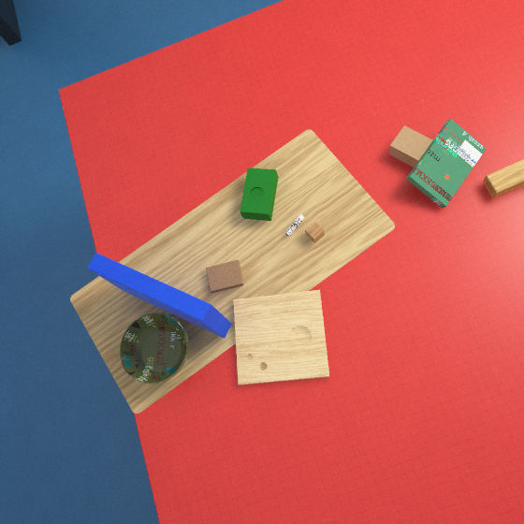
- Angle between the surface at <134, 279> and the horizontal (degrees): 0°
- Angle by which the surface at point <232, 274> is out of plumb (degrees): 90°
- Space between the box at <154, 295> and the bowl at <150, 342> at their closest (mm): 7 mm
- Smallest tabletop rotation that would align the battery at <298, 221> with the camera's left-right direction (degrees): 51°
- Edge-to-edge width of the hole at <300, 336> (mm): 36 mm
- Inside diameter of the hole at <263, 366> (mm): 13 mm
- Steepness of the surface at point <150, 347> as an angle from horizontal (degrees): 0°
